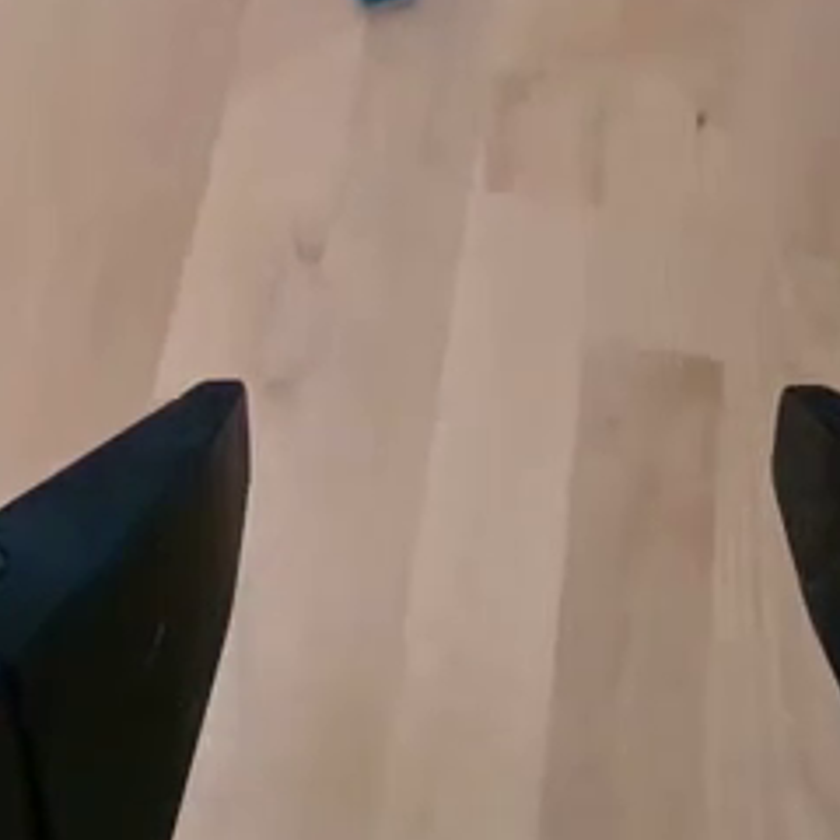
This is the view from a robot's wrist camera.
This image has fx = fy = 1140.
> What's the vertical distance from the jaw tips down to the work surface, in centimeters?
26.2
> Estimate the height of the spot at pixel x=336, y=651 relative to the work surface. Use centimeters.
0.0
